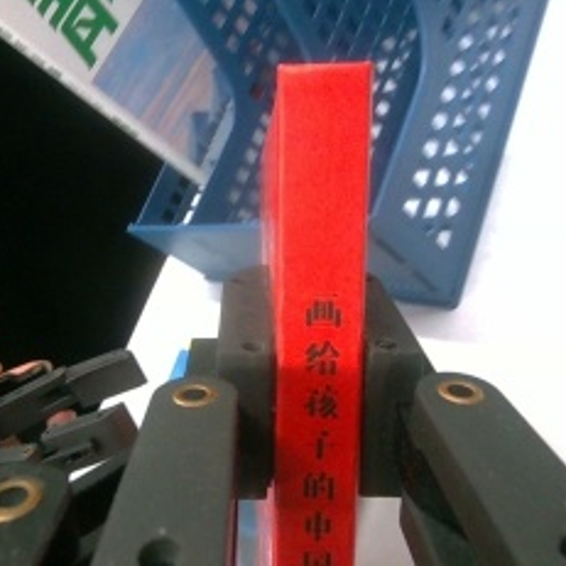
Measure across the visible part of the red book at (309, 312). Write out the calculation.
Physical span ≈ 1.3 cm
Edge pixels: (276, 312), (364, 314)
Span in the image = √((364 − 276)² + (314 − 312)²) = 88 px
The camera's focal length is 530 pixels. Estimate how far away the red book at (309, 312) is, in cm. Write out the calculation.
Depth = focal length × physical span ÷ span in the image = 530 × 1.3 ÷ 88 = 7.8 cm
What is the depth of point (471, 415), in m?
0.069
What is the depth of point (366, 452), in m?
0.085
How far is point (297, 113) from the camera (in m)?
0.076
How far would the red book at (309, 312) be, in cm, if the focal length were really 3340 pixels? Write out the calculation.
Depth = focal length × physical span ÷ span in the image = 3340 × 1.3 ÷ 88 = 49.3 cm
